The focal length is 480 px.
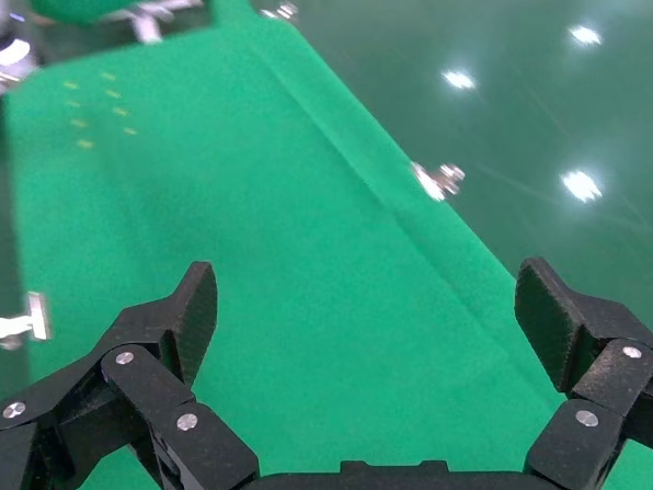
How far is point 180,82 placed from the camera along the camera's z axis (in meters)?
0.871

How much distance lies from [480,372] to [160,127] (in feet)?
2.043

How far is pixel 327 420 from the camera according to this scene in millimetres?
503

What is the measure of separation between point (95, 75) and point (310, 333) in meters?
0.680

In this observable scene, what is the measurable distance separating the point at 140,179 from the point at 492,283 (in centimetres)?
52.8

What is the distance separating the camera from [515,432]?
47.4cm

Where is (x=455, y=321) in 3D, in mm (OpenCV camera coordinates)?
(151, 90, 556)

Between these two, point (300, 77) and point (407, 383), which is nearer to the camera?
point (407, 383)

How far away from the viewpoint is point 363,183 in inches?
27.49

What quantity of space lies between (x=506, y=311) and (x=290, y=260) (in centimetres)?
27.4

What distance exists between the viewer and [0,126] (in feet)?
5.354

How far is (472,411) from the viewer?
49.1 centimetres

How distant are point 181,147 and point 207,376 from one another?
15.37 inches

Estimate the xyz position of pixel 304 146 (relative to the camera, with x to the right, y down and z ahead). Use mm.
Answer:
(-35, -155, 753)

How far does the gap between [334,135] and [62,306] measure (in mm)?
455

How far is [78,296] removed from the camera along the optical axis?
23.92 inches

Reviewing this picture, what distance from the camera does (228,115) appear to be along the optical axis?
0.808 meters

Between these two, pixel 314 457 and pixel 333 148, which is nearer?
pixel 314 457

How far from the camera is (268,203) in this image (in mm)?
688

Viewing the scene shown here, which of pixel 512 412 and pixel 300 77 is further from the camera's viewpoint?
pixel 300 77

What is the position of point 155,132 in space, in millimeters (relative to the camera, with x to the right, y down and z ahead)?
(-283, -186, 794)
